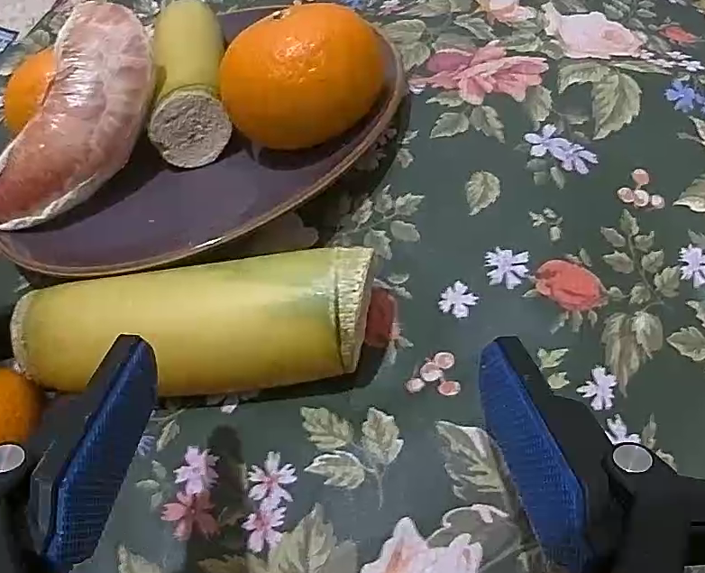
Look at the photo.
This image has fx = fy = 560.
Q1. Nearer to camera: point (568, 503), or point (406, 186)?
A1. point (568, 503)

Q2. What depth would a depth sensor at the camera report for point (527, 151) (cm)?
A2. 19.7 centimetres

Q3. From the viewpoint of this shot, is point (172, 355) under 30 centimetres away?
A3. yes

Q4. depth from camera for point (240, 61)
Report lengths in cm.
A4. 18.4 centimetres

Q5. Point (460, 415) or point (180, 233), farther from camera?
A5. point (180, 233)

